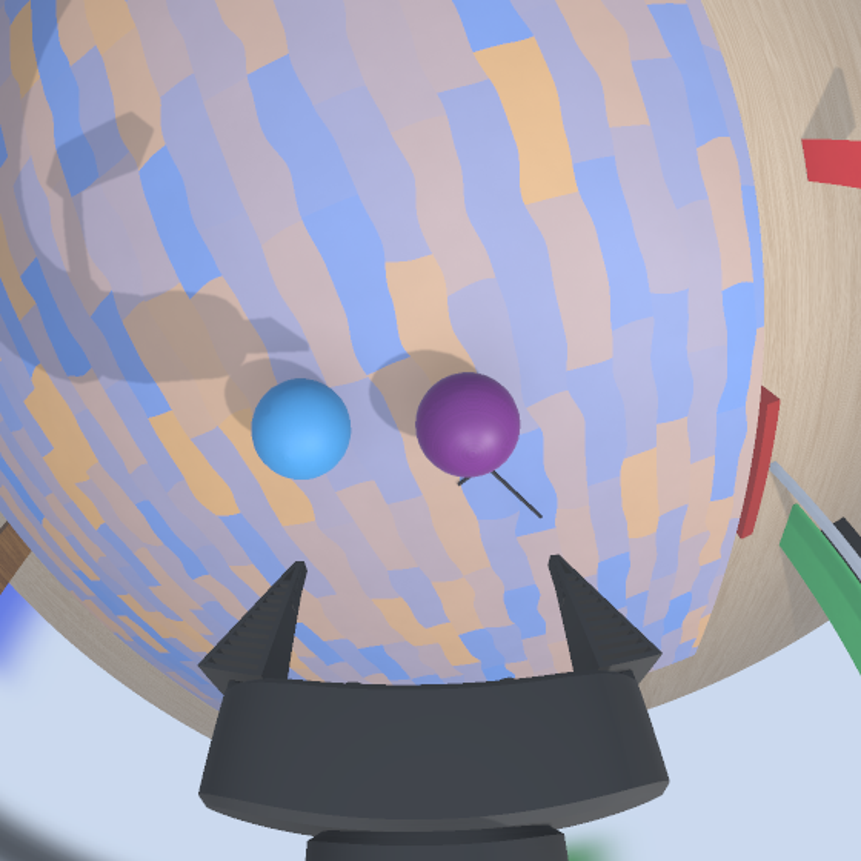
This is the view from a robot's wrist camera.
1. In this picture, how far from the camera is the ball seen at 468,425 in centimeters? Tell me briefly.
That's 22.5 cm.
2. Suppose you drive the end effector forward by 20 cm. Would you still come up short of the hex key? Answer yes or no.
No
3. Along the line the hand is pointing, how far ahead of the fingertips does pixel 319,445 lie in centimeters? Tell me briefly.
Close to 10.6 cm.
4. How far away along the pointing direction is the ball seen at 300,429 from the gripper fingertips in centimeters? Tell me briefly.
The ball seen at 300,429: 10.5 cm.
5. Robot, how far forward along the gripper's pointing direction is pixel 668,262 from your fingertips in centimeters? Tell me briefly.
Around 15.9 cm to go.
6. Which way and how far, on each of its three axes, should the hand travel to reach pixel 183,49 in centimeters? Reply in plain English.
15.8 cm left, 25.4 cm up and 16.0 cm forward from the fingertips.
